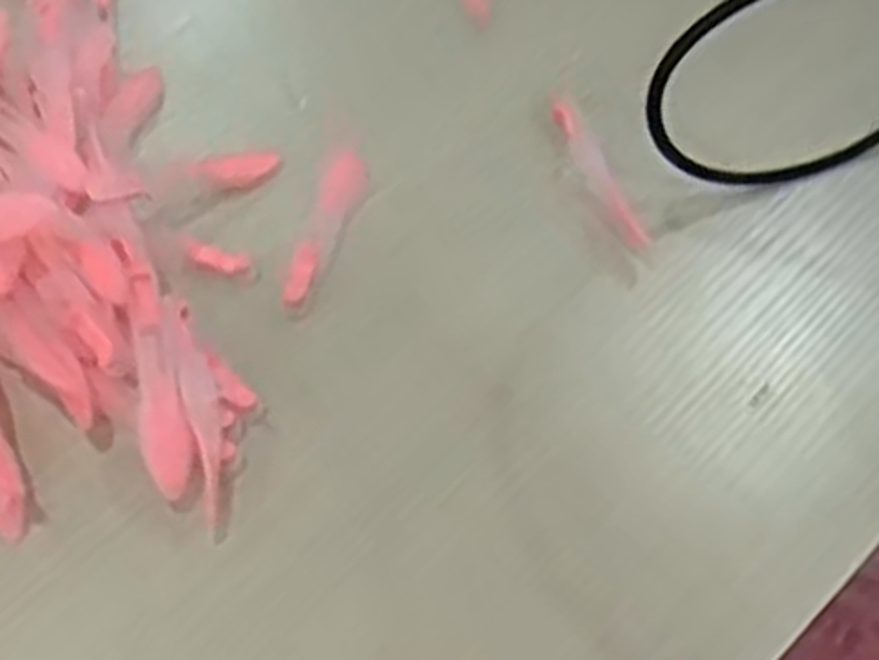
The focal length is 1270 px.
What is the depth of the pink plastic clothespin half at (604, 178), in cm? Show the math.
Edge pixels: (553, 101), (642, 253)
True size ≈ 6.5 cm
Size in pixels = √((642 - 553)² + (253 - 101)²) = 176 px
Depth = focal length × true size / size in pixels = 1270 × 6.5 / 176 = 46.9 cm
